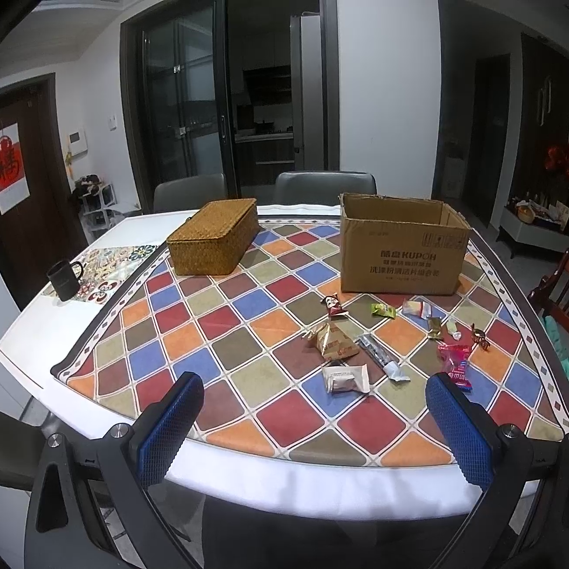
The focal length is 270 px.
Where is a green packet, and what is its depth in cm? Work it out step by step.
Pixel: (384, 310)
Opposite edges: (370, 308), (397, 312)
Size in the image = sqrt((397 - 370)^2 + (312 - 308)^2) = 27 px
Real size ≈ 4.9 cm
Depth = focal length * real size / size in the image = 270 * 4.9 / 27 = 49.0 cm
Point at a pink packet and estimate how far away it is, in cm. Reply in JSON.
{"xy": [456, 366], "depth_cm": 33.6}
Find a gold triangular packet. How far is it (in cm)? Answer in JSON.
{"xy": [333, 344], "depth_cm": 37.6}
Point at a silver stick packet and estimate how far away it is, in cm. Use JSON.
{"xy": [381, 359], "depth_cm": 37.1}
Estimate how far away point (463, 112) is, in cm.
260.0
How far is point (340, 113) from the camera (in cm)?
127.3
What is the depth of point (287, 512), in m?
0.228
